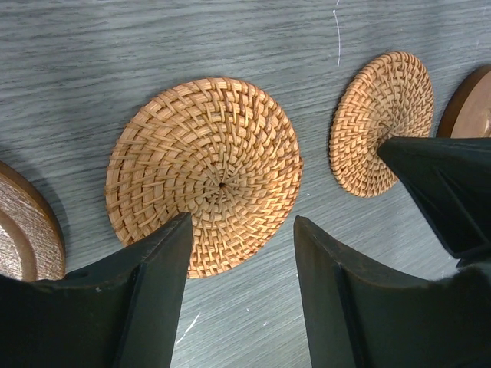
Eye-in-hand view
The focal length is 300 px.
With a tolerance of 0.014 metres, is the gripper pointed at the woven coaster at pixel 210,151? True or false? False
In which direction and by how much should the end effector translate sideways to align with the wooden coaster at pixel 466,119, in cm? Right: 18.2 centimetres
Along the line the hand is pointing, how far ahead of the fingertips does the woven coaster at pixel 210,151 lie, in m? About 0.024 metres
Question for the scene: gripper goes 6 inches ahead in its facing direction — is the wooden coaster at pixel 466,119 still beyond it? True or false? False
